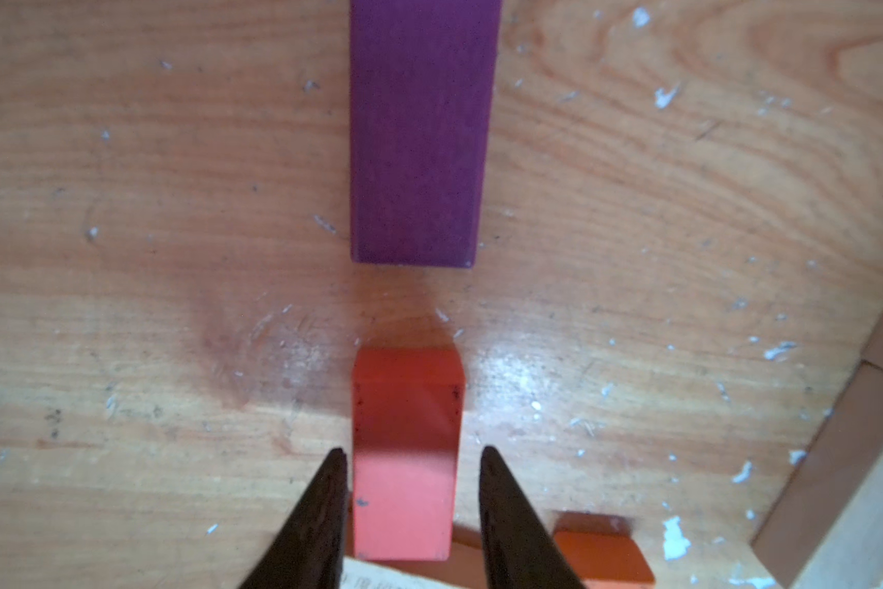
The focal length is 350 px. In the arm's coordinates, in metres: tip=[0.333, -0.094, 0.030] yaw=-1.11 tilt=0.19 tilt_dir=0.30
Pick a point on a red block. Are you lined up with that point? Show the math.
Red block: pixel (403, 453)
Going straight down, the gripper lands at: (412, 465)
Offset right in the image ≈ -0.002 m
Offset up in the image ≈ 0.007 m
Image right, in the arm's axes = (cos(yaw), sin(yaw)) = (cos(-1.11), sin(-1.11)) = (0.445, -0.896)
Image up, in the arm's axes = (-sin(yaw), cos(yaw)) = (0.896, 0.445)
Move = offset right × image right + offset up × image up = -0.002 × (0.445, -0.896) + 0.007 × (0.896, 0.445) = (0.005, 0.005) m
New position = tip + move = (0.333, -0.094) + (0.005, 0.005) = (0.338, -0.089) m
Distance to move = √(0.005² + 0.005²) = 0.007 m
Lined up (within 0.02 m)? 0.007 < 0.02, so yes
